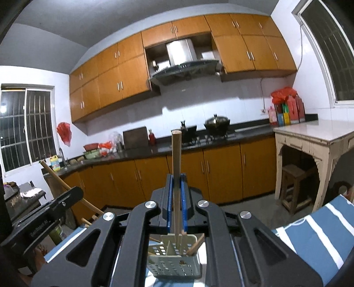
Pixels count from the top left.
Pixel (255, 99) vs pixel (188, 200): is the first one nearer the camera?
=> No
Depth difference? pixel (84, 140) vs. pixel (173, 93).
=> About 0.34m
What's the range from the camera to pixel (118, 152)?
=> About 1.96m
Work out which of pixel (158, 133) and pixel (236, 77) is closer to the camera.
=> Pixel (236, 77)
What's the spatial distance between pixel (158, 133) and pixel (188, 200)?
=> About 1.95m
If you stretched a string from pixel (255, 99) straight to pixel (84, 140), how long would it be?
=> About 3.03m
